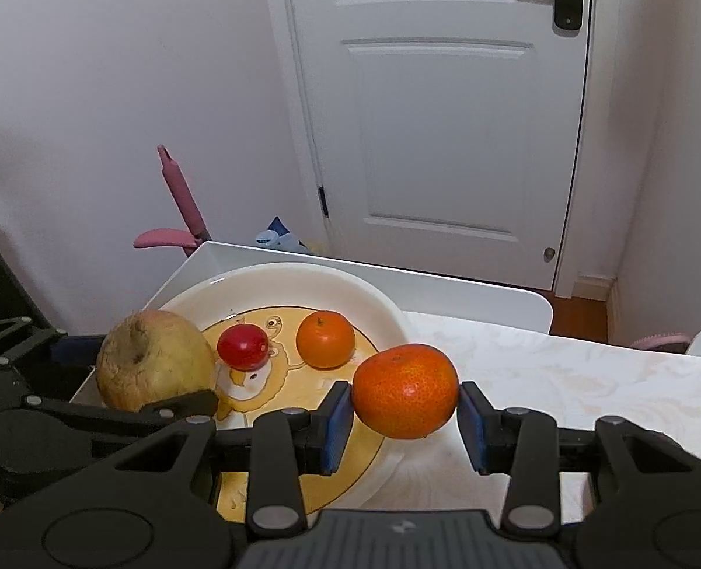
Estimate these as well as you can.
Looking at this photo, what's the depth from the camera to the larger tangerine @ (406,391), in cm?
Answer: 12.4 centimetres
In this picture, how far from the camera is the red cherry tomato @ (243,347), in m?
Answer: 0.270 metres
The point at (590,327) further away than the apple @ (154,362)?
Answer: yes
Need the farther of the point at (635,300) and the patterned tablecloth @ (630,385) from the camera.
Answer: the point at (635,300)
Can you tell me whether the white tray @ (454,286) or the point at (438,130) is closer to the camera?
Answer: the white tray @ (454,286)
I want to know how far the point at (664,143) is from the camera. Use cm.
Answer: 75.6 centimetres
